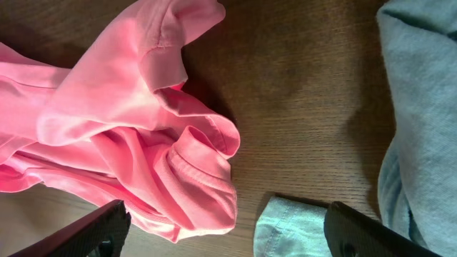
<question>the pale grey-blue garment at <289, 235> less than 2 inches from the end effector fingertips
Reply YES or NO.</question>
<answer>NO</answer>
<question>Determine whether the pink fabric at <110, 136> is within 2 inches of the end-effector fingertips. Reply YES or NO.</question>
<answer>NO</answer>
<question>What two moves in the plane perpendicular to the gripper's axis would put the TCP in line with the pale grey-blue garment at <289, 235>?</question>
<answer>right by 1.8 inches and down by 2.8 inches</answer>
